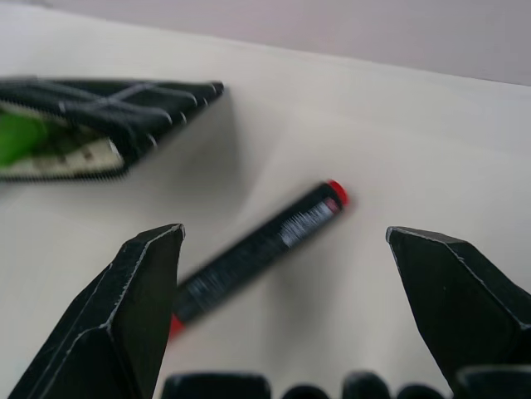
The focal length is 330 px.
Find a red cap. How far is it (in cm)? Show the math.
Position in the image: (342, 193)
Edges: (331, 179), (348, 204)
Size in the image = sqrt((348 - 331)^2 + (204 - 179)^2) = 30 px
True size: about 1.6 cm
Distance = focal length * true size / size in the image = 330 * 1.6 / 30 = 17.6 cm
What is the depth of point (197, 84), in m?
0.225
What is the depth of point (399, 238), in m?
0.097
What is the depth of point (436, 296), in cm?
7.6
